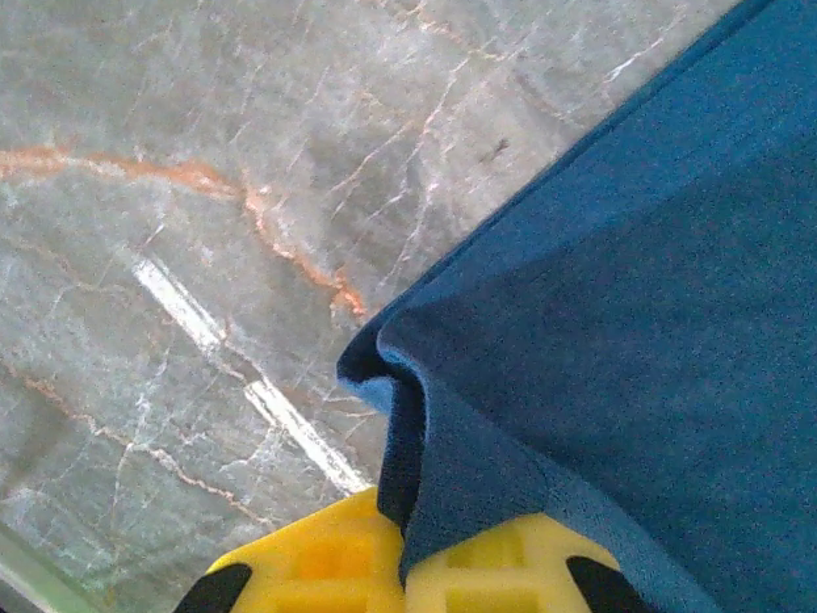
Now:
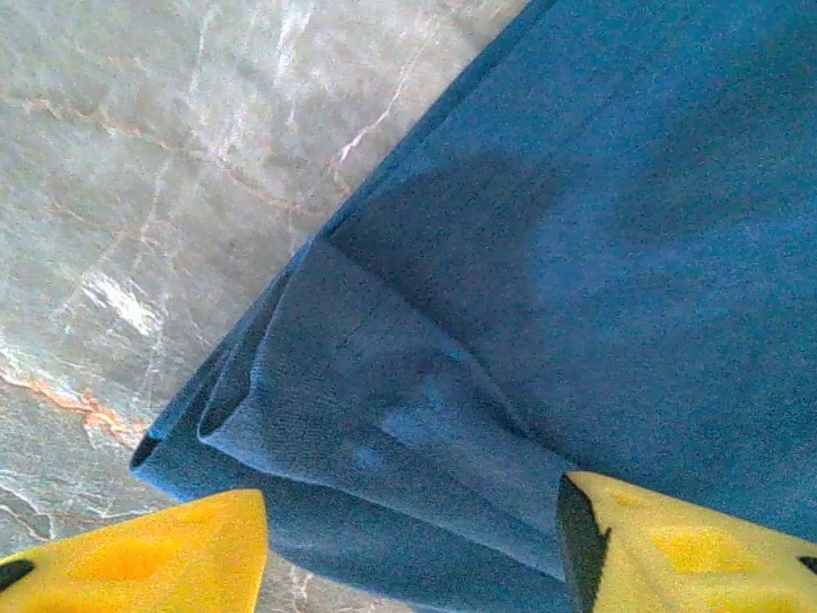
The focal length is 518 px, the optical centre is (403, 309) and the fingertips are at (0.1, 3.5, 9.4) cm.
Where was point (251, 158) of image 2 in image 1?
[537, 66]
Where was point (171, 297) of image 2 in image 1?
[437, 188]
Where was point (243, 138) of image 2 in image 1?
[534, 47]
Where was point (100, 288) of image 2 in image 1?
[378, 171]
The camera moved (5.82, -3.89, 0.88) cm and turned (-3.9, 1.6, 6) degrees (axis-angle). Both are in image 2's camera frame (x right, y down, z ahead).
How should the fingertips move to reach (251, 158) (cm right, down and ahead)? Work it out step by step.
Match in image 1: (537, 66)
Lens distortion: small
Without the rotation = (537, 66) rotated by (3.9, -1.6, -6) degrees = (498, 11)
Disparity in x = 498 - 251 = 247 px
Pixels from centre = 498 - 403 = 95 px
Depth = (focal length * move right - pixels from centre * move ahead) / disparity = (518 * 5.82 - 95 * 0.88) / 247 = (3014.76 - 83.6) / 247 = 2931.16 / 247 = 11.9 cm
Right of the camera = (x - centre x) * depth / focal length = (251 - 403) * 11.9 / 518 = -3.5 cm
Down from the camera = (y - centre y) * depth / focal length = (158 - 309) * 11.9 / 518 = -3.5 cm
From the fingertips = (right, down, depth) - fingertips = (-3.5, -3.5, 11.9) - (0.1, 3.5, 9.4) = (-3.6, -7.0, 2.5) cm
Is that point where the fingertips would close? no
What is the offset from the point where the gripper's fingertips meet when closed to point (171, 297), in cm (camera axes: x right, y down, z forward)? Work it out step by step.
Match in image 1: (437, 188)
Lens distortion: small
Without the rotation = (437, 188) rotated by (3.9, -1.6, -6) degrees = (408, 148)
Disparity in x = 408 - 171 = 237 px
Pixels from centre = 408 - 403 = 5 px
Depth = (focal length * move right - pixels from centre * move ahead) / disparity = (518 * 5.82 - 5 * 0.88) / 237 = (3014.76 - 4.4) / 237 = 3010.36 / 237 = 12.7 cm
Right of the camera = (x - centre x) * depth / focal length = (171 - 403) * 12.7 / 518 = -5.7 cm
Down from the camera = (y - centre y) * depth / focal length = (297 - 309) * 12.7 / 518 = -0.3 cm
From the fingertips = (right, down, depth) - fingertips = (-5.7, -0.3, 12.7) - (0.1, 3.5, 9.4) = (-5.8, -3.8, 3.3) cm
Is that point where the fingertips would close? no
